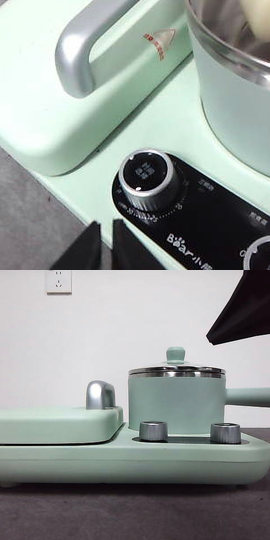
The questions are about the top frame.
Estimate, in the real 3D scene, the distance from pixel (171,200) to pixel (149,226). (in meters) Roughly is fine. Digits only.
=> 0.02
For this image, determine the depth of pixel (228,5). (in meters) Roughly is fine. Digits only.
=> 0.25
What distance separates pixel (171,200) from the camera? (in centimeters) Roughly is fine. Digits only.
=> 24
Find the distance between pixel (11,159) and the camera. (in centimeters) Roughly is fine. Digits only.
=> 36
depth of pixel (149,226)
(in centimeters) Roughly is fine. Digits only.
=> 24
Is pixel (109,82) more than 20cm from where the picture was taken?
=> Yes
